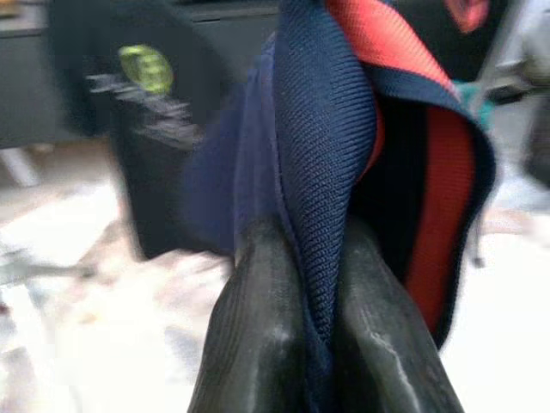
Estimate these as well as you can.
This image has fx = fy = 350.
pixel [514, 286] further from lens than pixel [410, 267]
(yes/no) yes
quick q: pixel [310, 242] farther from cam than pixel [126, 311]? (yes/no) no
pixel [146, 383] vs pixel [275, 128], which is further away pixel [146, 383]
